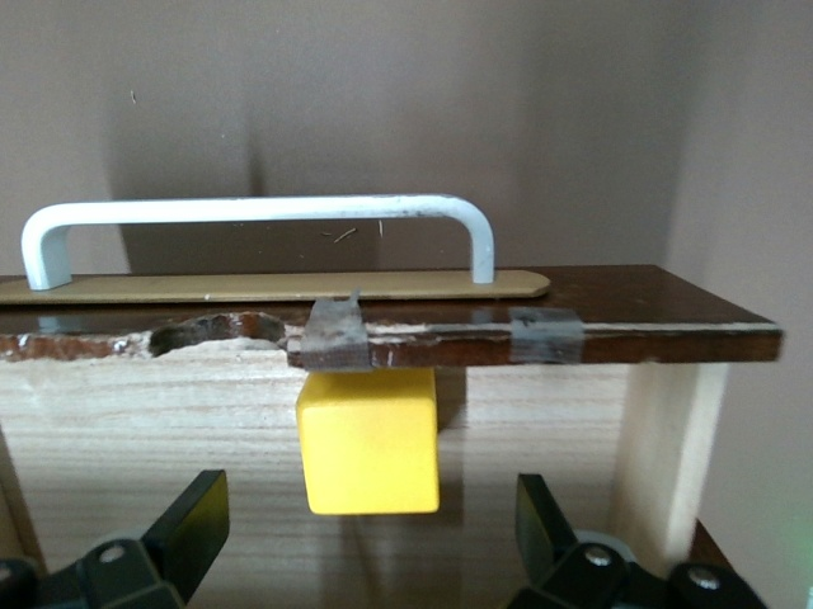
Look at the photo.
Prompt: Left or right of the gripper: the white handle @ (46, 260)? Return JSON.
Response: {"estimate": "left"}

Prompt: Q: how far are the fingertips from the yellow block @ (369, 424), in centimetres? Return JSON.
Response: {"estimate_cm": 2.1}

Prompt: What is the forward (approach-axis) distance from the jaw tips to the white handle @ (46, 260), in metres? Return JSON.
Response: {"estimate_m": 0.021}

